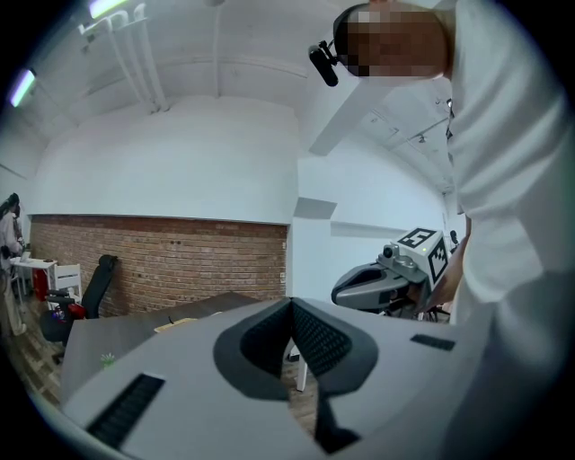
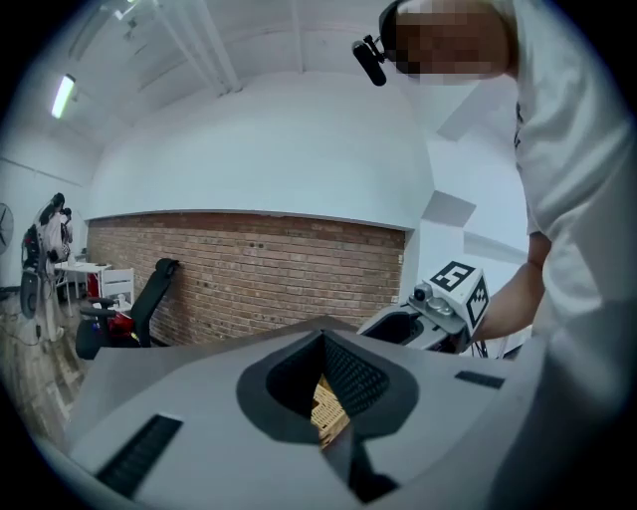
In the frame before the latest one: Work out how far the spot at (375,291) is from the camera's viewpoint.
Roughly 0.156 m.

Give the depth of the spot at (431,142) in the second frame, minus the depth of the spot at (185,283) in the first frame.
-0.325 m.

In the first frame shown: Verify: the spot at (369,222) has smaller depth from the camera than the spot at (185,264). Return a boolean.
False

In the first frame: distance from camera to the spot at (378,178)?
Roughly 1.761 m.

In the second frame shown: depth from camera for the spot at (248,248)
Roughly 1.021 m.

